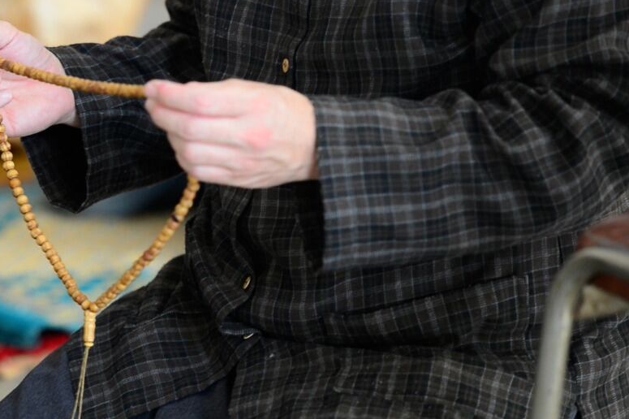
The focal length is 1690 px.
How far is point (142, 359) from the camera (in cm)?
129.2
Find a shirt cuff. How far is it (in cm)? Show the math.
Pixel: (80, 146)
Endpoints: (68, 209), (88, 59)
Apparent size = sqrt((88 - 68)^2 + (209 - 59)^2) = 151 px
Physical size: about 12.1 cm
Distance from the camera = focal length * physical size / apparent size = 1690 * 12.1 / 151 = 135.4 cm
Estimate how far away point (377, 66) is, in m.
1.210
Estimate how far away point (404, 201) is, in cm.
110.0
